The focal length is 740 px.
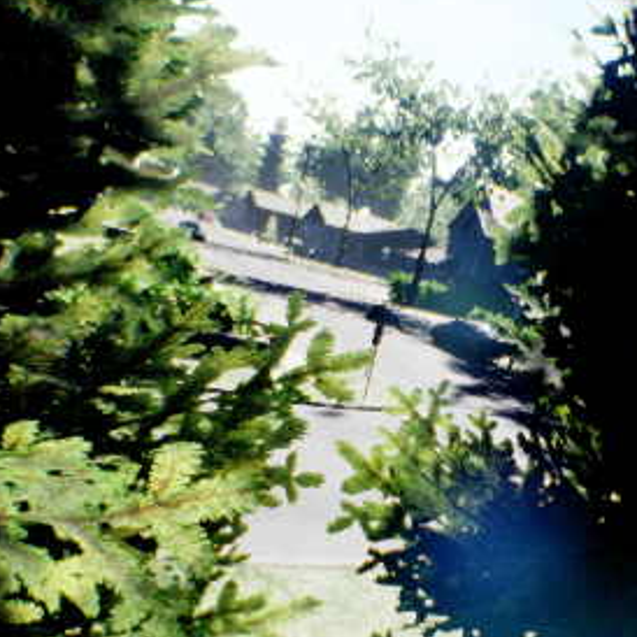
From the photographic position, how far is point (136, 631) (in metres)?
3.23

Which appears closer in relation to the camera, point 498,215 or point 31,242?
point 31,242

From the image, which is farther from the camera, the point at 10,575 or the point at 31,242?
the point at 31,242

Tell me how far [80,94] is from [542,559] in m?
3.02

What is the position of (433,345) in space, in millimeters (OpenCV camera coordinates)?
(5890, 1498, 36903)

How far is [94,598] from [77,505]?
0.92 feet

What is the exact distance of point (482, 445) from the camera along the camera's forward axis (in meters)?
5.96

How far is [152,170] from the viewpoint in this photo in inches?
129

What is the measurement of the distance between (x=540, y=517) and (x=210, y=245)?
227ft

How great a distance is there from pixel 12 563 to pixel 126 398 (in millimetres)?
735

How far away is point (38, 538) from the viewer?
282 centimetres

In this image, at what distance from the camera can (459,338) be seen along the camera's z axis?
117 ft

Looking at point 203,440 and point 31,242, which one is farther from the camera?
point 31,242

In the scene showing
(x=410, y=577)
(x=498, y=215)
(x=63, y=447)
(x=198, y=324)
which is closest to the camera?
(x=63, y=447)

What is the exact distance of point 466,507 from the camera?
217 inches

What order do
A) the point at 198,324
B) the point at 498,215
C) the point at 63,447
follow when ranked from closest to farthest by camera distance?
the point at 63,447 → the point at 198,324 → the point at 498,215

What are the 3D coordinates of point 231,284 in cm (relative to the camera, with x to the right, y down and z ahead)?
(-415, -143, 4145)

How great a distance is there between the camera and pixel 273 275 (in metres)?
55.3

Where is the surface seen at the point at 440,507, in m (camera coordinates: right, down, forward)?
(0.91, 1.41, 5.29)

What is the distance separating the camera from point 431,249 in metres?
80.0

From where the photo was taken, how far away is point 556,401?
17.4 ft

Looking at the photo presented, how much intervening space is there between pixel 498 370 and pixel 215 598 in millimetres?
26626

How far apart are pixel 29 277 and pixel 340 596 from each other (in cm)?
653
